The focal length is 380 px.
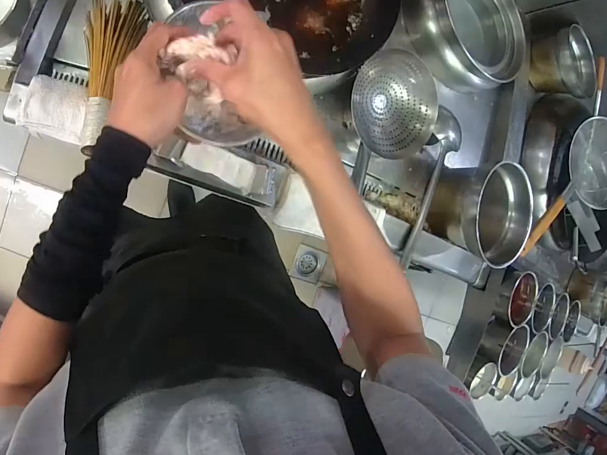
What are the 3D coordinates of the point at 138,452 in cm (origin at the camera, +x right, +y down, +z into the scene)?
(-9.1, 13.9, 18.6)

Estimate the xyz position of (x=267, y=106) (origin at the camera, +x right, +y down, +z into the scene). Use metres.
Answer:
(-0.027, -0.102, 0.311)

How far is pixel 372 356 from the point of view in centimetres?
42.2

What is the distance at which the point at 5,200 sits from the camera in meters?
1.143

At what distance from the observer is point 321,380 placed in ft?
0.891

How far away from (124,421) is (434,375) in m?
0.271

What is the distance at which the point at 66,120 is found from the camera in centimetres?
54.1

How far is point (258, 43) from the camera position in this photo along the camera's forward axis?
294 millimetres

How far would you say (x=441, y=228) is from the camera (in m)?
0.946

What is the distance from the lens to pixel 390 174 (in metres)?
0.925

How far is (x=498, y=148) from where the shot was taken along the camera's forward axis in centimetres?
101.2

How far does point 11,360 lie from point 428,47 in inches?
40.55

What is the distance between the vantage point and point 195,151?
2.072 ft

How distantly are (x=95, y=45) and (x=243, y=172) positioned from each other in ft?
1.151

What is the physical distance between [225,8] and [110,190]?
0.635 ft

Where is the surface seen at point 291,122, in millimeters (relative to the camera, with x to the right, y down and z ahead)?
(-8, -88, 314)
